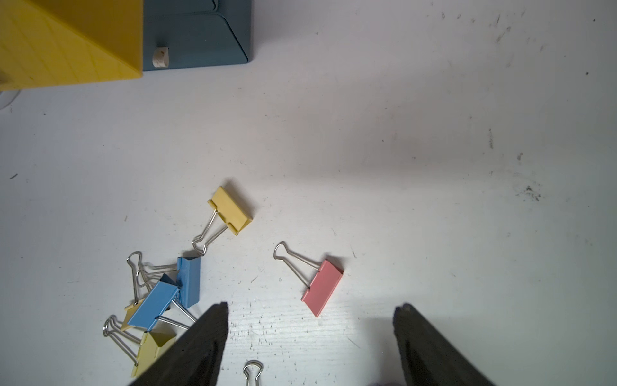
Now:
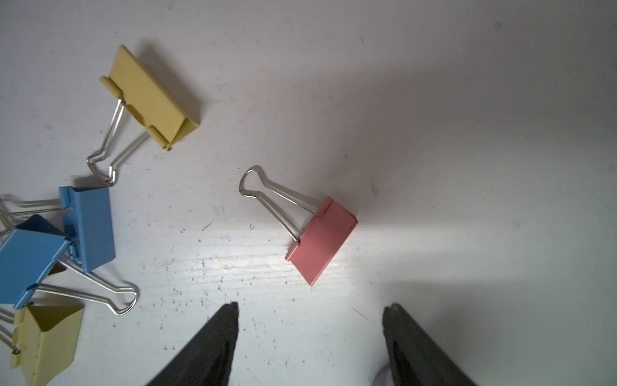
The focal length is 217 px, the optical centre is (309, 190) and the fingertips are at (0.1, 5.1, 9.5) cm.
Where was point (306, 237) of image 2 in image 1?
[313, 285]
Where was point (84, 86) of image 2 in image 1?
[195, 202]
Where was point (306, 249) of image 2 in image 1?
[313, 293]
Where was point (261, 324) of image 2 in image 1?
[286, 350]
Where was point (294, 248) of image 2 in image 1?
[306, 293]
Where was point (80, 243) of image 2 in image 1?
[185, 290]
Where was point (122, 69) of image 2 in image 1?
[218, 196]
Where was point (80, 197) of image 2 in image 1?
[189, 262]
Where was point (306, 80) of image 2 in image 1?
[310, 193]
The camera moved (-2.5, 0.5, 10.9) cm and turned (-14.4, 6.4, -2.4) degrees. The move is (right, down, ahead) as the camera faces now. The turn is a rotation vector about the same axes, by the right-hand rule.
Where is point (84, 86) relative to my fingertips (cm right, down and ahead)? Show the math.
Match in image 1: (195, 202)
Lens distortion: small
With the camera's turn undone = (195, 202) rotated by (14.4, -6.4, 2.4) degrees = (160, 140)
Parallax in x = 160 - 84 = 76 px
Pixels from centre = 160 - 309 = -149 px
Depth = (focal length * move right - pixels from centre * move ahead) / parallax = (217 * (-2.5) - (-149) * 10.9) / 76 = (-542.5 - (-1624.1)) / 76 = 1081.6 / 76 = 14.2 cm
Right of the camera: about -14.9 cm
Down from the camera: about -6.4 cm
Offset = (right, down, depth) - fingertips = (-14.9, -6.4, 14.2) - (0.1, 5.1, 9.5) = (-15.0, -11.5, 4.7) cm
Is that point where the fingertips would close? no
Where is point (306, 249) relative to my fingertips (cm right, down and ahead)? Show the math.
Match in image 1: (313, 293)
Lens distortion: small
With the camera's turn undone = (313, 293) rotated by (14.4, -6.4, 2.4) degrees = (286, 232)
Parallax in x = 286 - 306 = -20 px
Pixels from centre = 286 - 309 = -23 px
Depth = (focal length * move right - pixels from centre * move ahead) / parallax = (217 * (-2.5) - (-23) * 10.9) / (-20) = (-542.5 - (-250.7)) / (-20) = -291.8 / (-20) = 14.6 cm
Right of the camera: about -0.2 cm
Down from the camera: about 3.7 cm
Offset = (right, down, depth) - fingertips = (-0.2, 3.7, 14.6) - (0.1, 5.1, 9.5) = (-0.3, -1.4, 5.1) cm
Is that point where the fingertips would close? no
